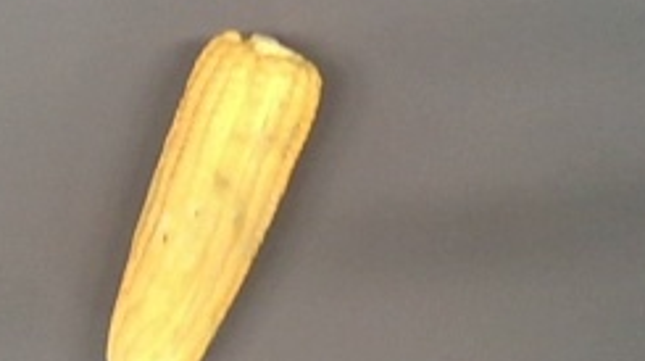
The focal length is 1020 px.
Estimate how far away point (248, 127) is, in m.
0.385
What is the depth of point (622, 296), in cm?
45.1
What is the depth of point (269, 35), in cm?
41.9
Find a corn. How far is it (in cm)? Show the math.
Pixel: (254, 90)
Opposite edges: (147, 193), (263, 237)
Size in pixels = sqrt((263 - 147)^2 + (237 - 193)^2) = 124 px
True size ≈ 4.9 cm
Distance from the camera = focal length * true size / size in pixels = 1020 * 4.9 / 124 = 40.3 cm
